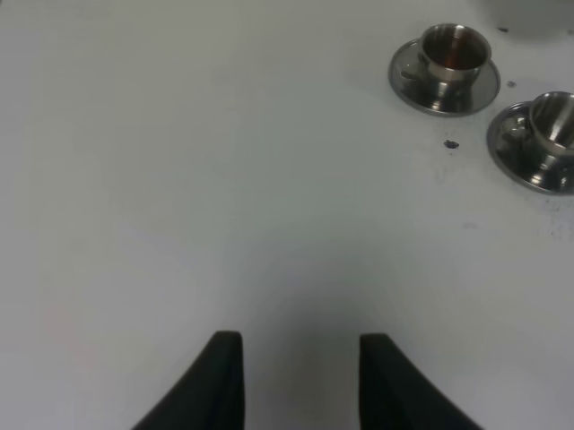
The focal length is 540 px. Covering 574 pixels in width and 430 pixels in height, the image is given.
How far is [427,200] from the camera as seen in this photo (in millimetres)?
438

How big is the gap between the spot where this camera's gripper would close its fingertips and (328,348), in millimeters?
254

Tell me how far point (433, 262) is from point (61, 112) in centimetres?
33.1

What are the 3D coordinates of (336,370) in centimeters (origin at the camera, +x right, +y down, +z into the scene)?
(3.0, 10.1, 36.3)

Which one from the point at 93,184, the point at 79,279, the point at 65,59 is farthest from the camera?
the point at 65,59

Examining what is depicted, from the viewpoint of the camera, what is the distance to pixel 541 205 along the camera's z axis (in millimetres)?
441

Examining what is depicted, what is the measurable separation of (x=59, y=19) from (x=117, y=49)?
0.235 ft

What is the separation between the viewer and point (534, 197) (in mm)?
445

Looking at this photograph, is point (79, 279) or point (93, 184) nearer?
point (79, 279)

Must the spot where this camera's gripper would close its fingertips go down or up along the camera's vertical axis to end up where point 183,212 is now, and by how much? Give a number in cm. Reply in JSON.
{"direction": "up", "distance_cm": 3.5}

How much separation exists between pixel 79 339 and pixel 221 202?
0.141m

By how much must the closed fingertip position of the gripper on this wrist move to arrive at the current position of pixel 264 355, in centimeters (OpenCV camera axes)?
(-2.2, 6.2, 24.2)

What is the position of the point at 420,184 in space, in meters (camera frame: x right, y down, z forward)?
(0.105, -0.027, 0.445)

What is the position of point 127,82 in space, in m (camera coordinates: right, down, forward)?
(-0.146, -0.120, 0.486)

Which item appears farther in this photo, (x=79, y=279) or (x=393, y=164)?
(x=393, y=164)

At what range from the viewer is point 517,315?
39.0 centimetres

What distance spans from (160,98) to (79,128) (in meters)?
0.072

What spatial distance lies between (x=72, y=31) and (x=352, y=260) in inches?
13.55

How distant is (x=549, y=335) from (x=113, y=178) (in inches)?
13.54

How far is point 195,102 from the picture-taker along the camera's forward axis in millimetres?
479

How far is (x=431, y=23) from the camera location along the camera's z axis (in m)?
0.547

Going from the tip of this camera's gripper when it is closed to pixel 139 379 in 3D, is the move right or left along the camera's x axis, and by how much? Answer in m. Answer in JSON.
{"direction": "left", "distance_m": 0.102}

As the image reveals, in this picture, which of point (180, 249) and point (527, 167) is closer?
point (180, 249)

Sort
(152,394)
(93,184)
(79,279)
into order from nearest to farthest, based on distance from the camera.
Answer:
1. (152,394)
2. (79,279)
3. (93,184)

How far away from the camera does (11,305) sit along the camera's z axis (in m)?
0.376

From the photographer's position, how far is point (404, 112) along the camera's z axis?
485 mm

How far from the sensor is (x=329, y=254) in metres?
0.408
